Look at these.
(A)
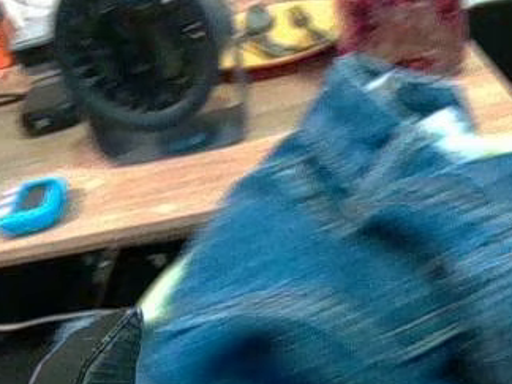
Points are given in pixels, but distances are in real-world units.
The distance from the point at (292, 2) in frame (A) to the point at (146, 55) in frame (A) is 29.2 cm.
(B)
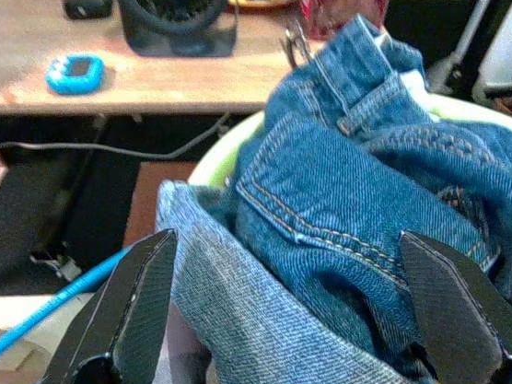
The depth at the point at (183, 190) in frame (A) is 57.6 cm.
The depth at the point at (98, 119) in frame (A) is 61.6 cm.
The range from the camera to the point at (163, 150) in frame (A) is 63.0 cm.
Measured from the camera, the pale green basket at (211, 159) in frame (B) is 24.7 cm away.
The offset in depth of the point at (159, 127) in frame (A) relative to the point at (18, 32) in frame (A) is -40.8 cm.
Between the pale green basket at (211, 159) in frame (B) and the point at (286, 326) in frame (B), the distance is 15.8 cm.
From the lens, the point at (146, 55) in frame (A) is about 60.4 cm away.
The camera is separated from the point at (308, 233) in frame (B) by 12.3 cm.
